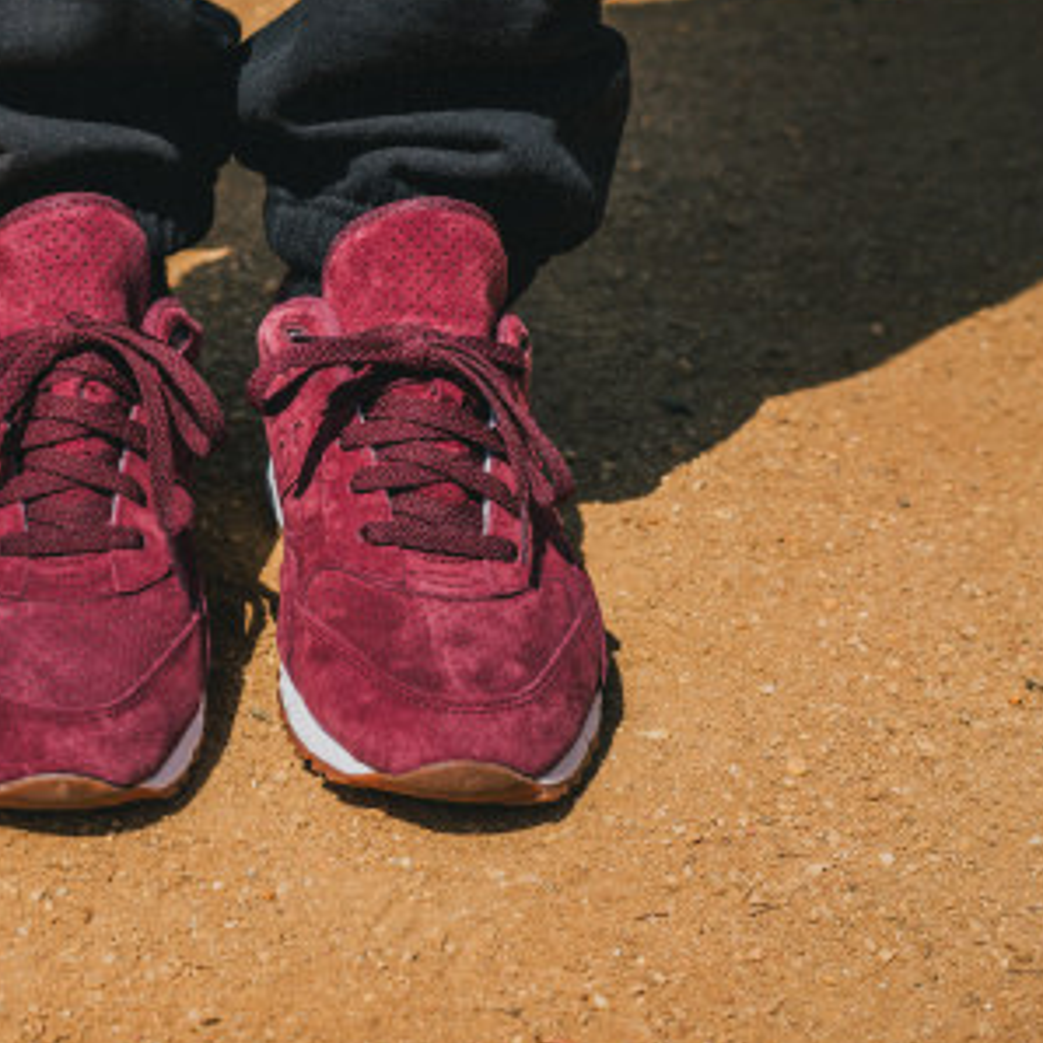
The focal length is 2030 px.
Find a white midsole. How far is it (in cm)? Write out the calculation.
Pixel: (358, 768)
Edges: (288, 722), (589, 754)
Size in pixels = √((589 − 288)² + (754 − 722)²) = 303 px
Physical size ≈ 10.1 cm
Distance = focal length × physical size ÷ size in pixels = 2030 × 10.1 ÷ 303 = 67.7 cm
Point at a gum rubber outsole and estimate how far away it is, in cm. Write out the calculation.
Pixel: (439, 771)
Edges: (288, 740), (579, 782)
Size in pixels = √((579 − 288)² + (782 − 740)²) = 294 px
Physical size ≈ 9.6 cm
Distance = focal length × physical size ÷ size in pixels = 2030 × 9.6 ÷ 294 = 66.3 cm
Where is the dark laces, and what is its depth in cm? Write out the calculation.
Pixel: (425, 432)
Edges: (281, 351), (561, 502)
Size in pixels = √((561 − 281)² + (502 − 351)²) = 318 px
Physical size ≈ 11.1 cm
Distance = focal length × physical size ÷ size in pixels = 2030 × 11.1 ÷ 318 = 70.9 cm
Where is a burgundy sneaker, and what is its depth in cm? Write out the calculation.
Pixel: (54, 526)
Edges: (33, 806), (82, 197)
Size in pixels = √((82 − 33)² + (806 − 197)²) = 611 px
Physical size ≈ 20.9 cm
Distance = focal length × physical size ÷ size in pixels = 2030 × 20.9 ÷ 611 = 69.4 cm
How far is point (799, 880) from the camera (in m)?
0.68
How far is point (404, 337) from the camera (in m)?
0.72
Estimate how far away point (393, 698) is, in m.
0.66
